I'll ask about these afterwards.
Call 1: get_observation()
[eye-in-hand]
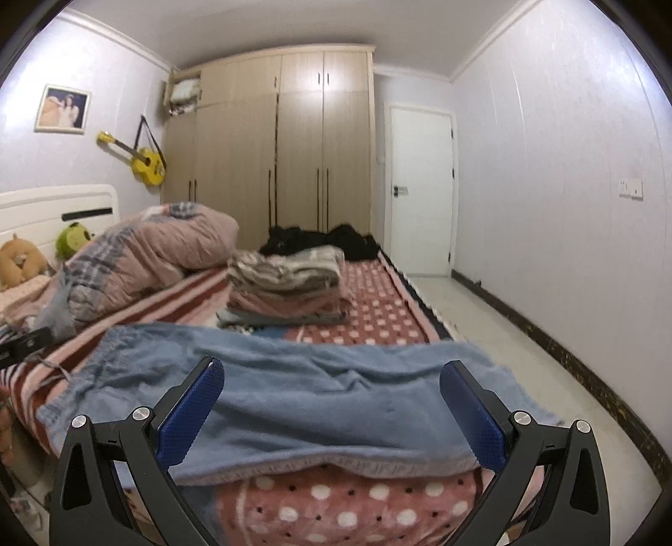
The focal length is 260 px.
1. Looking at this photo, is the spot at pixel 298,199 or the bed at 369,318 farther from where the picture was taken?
The spot at pixel 298,199
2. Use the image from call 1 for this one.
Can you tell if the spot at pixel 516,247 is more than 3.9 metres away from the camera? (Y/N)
N
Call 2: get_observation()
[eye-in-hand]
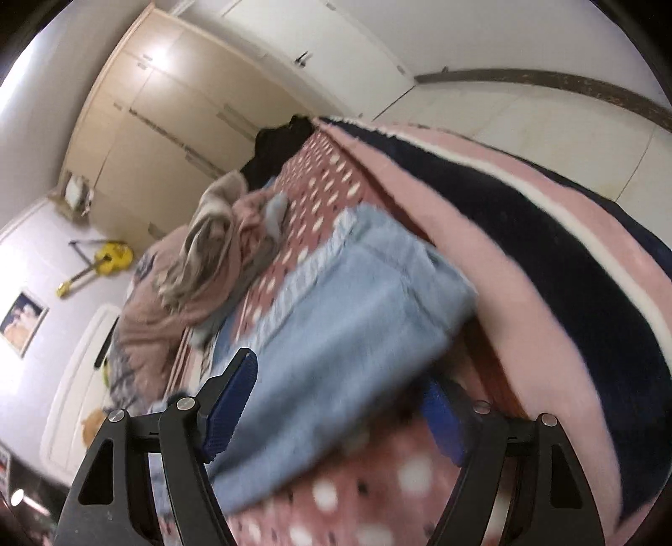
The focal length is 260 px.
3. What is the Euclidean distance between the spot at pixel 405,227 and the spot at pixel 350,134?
About 0.40 metres
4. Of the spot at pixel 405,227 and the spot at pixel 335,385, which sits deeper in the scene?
The spot at pixel 405,227
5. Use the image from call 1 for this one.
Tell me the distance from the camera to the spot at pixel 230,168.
About 2.08 metres
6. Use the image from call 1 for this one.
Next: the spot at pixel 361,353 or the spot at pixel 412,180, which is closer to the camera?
The spot at pixel 361,353
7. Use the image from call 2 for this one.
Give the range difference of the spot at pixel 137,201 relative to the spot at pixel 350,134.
About 1.32 metres
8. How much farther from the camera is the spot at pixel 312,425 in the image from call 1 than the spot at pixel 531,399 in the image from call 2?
0.17 metres
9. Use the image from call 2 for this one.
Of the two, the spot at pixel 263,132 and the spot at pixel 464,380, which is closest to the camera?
The spot at pixel 464,380
